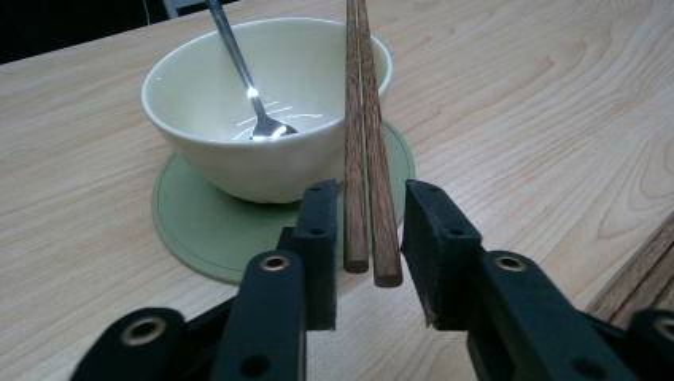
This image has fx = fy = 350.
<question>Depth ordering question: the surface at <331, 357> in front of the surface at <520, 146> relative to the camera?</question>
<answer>Yep</answer>
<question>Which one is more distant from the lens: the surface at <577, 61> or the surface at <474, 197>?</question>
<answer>surface at <577, 61></answer>
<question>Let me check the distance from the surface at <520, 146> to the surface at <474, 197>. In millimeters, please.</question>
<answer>59</answer>
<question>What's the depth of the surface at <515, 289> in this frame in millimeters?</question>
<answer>62</answer>
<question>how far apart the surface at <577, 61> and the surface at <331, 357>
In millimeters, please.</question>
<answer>318</answer>
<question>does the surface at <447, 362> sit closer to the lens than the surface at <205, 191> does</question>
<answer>Yep</answer>
